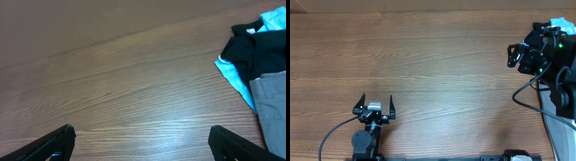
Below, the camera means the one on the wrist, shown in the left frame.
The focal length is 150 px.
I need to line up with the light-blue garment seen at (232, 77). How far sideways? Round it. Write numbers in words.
right by twenty-seven centimetres
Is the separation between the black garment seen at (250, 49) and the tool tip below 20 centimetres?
no
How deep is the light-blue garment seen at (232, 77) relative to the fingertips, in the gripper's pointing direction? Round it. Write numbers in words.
thirty-two centimetres
